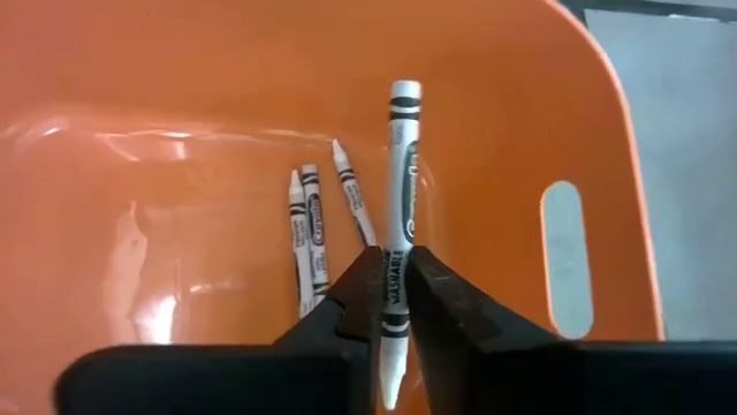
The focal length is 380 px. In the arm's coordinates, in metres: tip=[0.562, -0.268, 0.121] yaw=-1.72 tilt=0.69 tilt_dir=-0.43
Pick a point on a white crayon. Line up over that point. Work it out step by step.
White crayon: pixel (400, 196)
Going straight down, the gripper lands at: (343, 293)
Error right in the image ≈ -0.005 m, ignoring height (the point only appears right of the landing spot because of the viewpoint)
Error up in the image ≈ 0.018 m
Image right, in the arm's axes = (cos(yaw), sin(yaw)) = (cos(-1.72), sin(-1.72)) = (-0.149, -0.989)
Image up, in the arm's axes = (-sin(yaw), cos(yaw)) = (0.989, -0.149)
Move = error right × image right + error up × image up = -0.005 × (-0.149, -0.989) + 0.018 × (0.989, -0.149) = (0.019, 0.002) m
New position = tip + move = (0.562, -0.268) + (0.019, 0.002) = (0.581, -0.266) m
Distance to move = √(0.019² + 0.002²) = 0.019 m
Lined up already (within 0.02 m)? 0.019 < 0.02, so yes
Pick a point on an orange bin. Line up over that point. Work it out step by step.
Orange bin: pixel (599, 105)
Going straight down, the gripper lands at: (343, 293)
Error right in the image ≈ 0.075 m
Error up in the image ≈ 0.061 m
Image right, in the arm's axes = (cos(yaw), sin(yaw)) = (cos(-1.72), sin(-1.72)) = (-0.149, -0.989)
Image up, in the arm's axes = (-sin(yaw), cos(yaw)) = (0.989, -0.149)
Move = error right × image right + error up × image up = 0.075 × (-0.149, -0.989) + 0.061 × (0.989, -0.149) = (0.049, -0.083) m
New position = tip + move = (0.562, -0.268) + (0.049, -0.083) = (0.611, -0.351) m
Distance to move = √(0.049² + (-0.083)²) = 0.096 m
Lined up already (within 0.02 m)? 0.096 ≥ 0.02, so no
